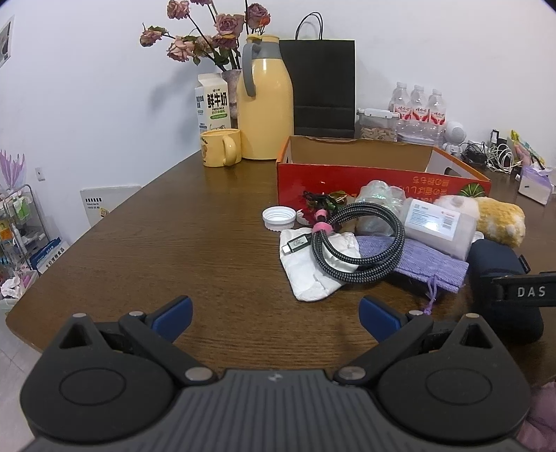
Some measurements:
- viewer distance to the spot at pixel (244,64): 47.2 cm
- range the spot at pixel (155,47) to the spot at pixel (459,253): 103.0 cm
- farther of the spot at pixel (243,261) and the spot at pixel (155,47): the spot at pixel (155,47)
- estimated 3D distance, the spot at pixel (87,258) to the spot at pixel (244,64): 46.4 cm
